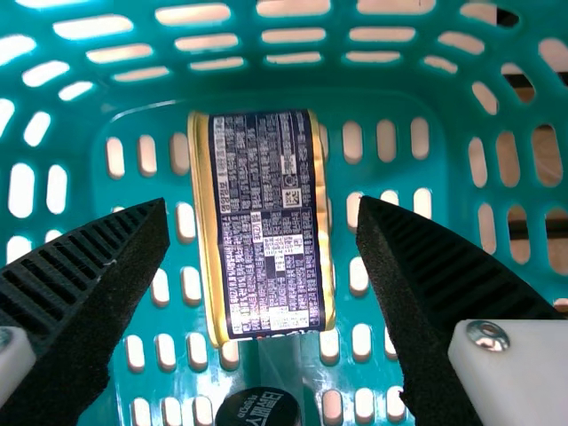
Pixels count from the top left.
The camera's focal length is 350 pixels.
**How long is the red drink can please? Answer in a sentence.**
I can't tell, because I don't see any red drink can.

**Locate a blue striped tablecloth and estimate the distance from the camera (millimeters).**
This image doesn't seem to have a blue striped tablecloth in it.

